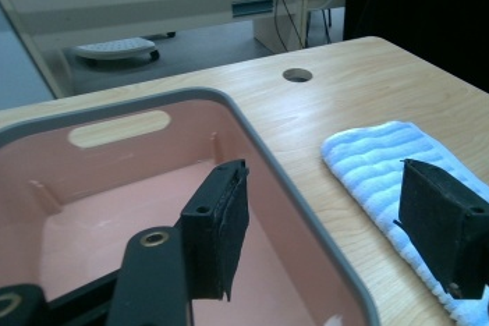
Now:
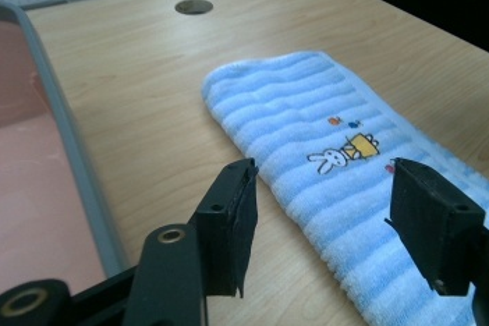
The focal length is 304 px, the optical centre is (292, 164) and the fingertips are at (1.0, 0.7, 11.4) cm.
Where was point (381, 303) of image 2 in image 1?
out of view
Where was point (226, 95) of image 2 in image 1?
[343, 156]
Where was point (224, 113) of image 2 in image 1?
[344, 171]
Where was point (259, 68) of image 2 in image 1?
[366, 135]
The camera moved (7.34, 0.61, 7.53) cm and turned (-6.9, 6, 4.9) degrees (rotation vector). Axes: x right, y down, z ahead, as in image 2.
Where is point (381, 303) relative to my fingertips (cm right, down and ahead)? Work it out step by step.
Same point in image 1: out of view, so can't triangulate
Depth ≈ 16.1 cm
Right of the camera = (x - centre x) * depth / focal length = (381 - 292) * 16.1 / 304 = 4.7 cm
Down from the camera = (y - centre y) * depth / focal length = (303 - 164) * 16.1 / 304 = 7.4 cm
Offset = (right, down, depth) - fingertips = (4.7, 7.4, 16.1) - (1.0, 0.7, 11.4) = (3.7, 6.7, 4.7) cm
Is that point where the fingertips would close? no
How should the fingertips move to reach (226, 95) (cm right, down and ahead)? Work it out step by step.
Same point in image 1: (343, 156)
Lens distortion: small
Corrected for the turn = (343, 156) rotated by (6.9, -6, -4.9) degrees = (309, 116)
Shift in x = 309 - 226 = 83 px
Pixels from centre = 309 - 292 = 17 px
Depth = (focal length * move right - pixels from centre * move ahead) / shift = (304 * 7.34 - 17 * 7.53) / 83 = (2231.36 - 128.01) / 83 = 2103.35 / 83 = 25.3 cm
Right of the camera = (x - centre x) * depth / focal length = (226 - 292) * 25.3 / 304 = -5.5 cm
Down from the camera = (y - centre y) * depth / focal length = (95 - 164) * 25.3 / 304 = -5.7 cm
Offset = (right, down, depth) - fingertips = (-5.5, -5.7, 25.3) - (1.0, 0.7, 11.4) = (-6.5, -6.4, 13.9) cm
Is that point where the fingertips would close? no
